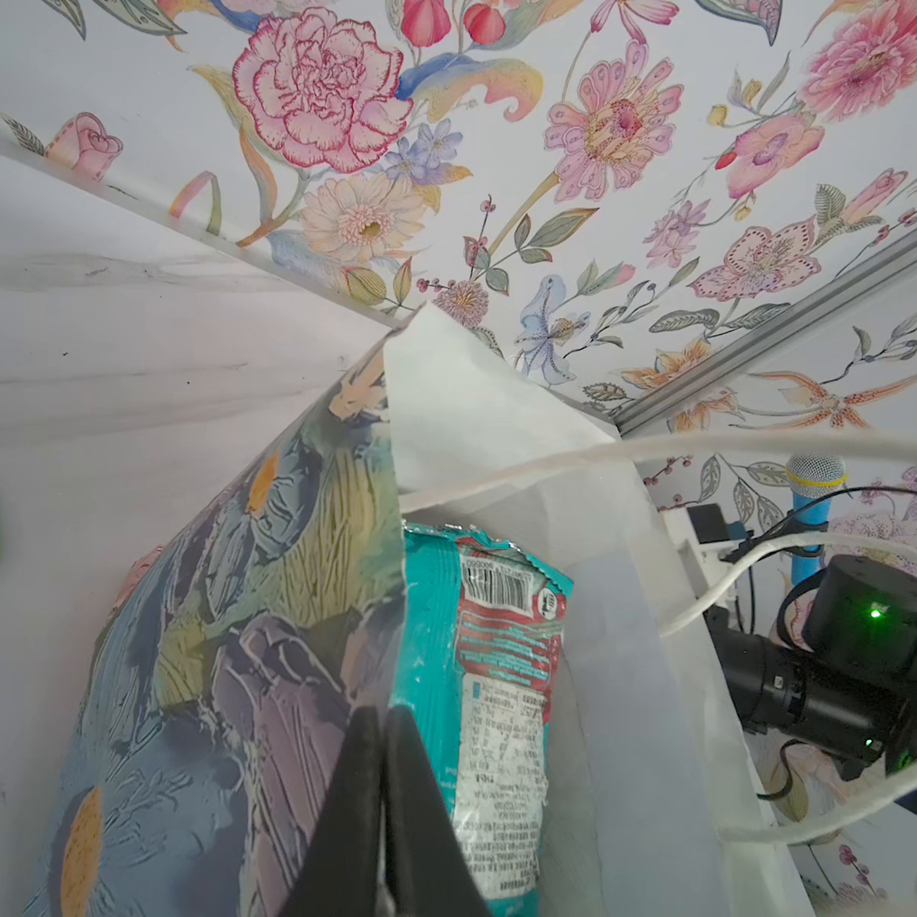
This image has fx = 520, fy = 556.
Looking down the gripper's axis, how far ahead of the tips is the teal packet, in mm?
around 88 mm
Should the end effector go left or right so it's aligned with the teal packet?
right
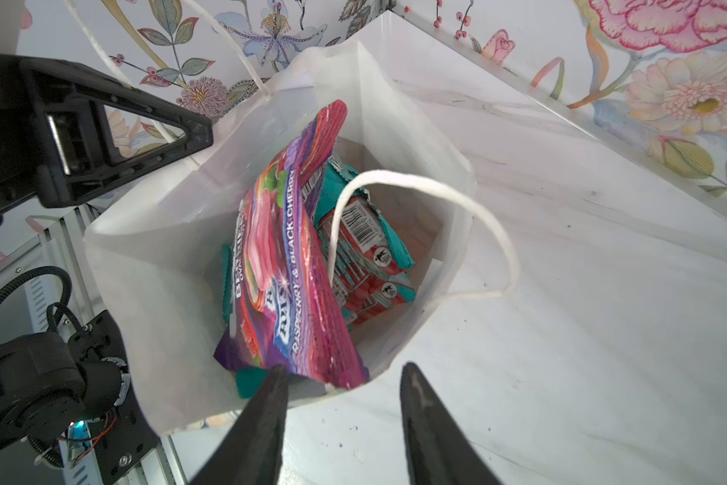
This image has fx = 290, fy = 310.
Looking down the gripper's axis, how far ahead of the tips is the glossy purple berry-printed snack packet, in mm?
around 45 mm
Should the end effector go left or right so it's aligned with the glossy purple berry-printed snack packet?
left
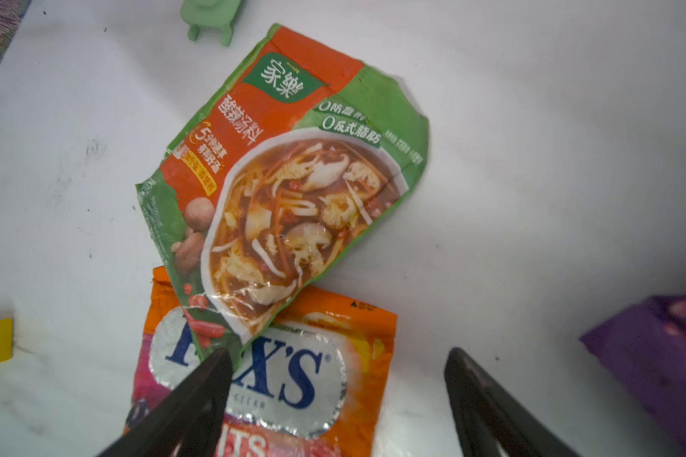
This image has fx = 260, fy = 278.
Looking down the gripper's axis, how far ahead of the tips is the green packet at <298, 156>, in mm?
around 64 mm
Should the end effector go left or right so it's aligned with the green packet at <298, 156>?
left
